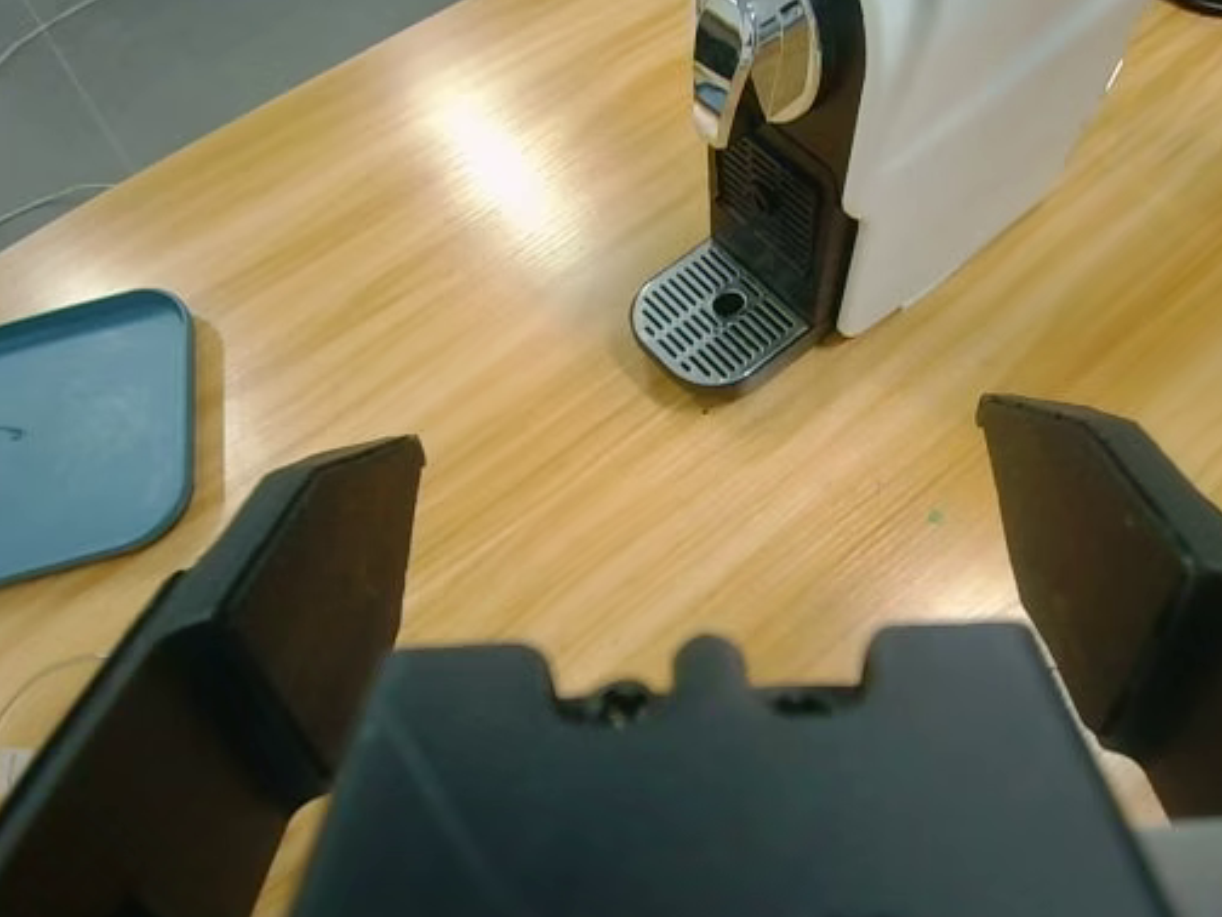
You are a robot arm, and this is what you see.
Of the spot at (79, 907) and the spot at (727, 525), the spot at (727, 525) is lower.
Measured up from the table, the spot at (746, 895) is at 296 millimetres.
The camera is 346 millimetres above the table.
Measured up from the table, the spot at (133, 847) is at 275 millimetres.
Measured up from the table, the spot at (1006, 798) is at 293 millimetres.
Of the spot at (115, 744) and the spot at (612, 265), the spot at (115, 744) is higher.
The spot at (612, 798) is 293 millimetres above the table.
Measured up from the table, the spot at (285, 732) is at 260 millimetres.
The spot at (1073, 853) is 295 millimetres above the table.
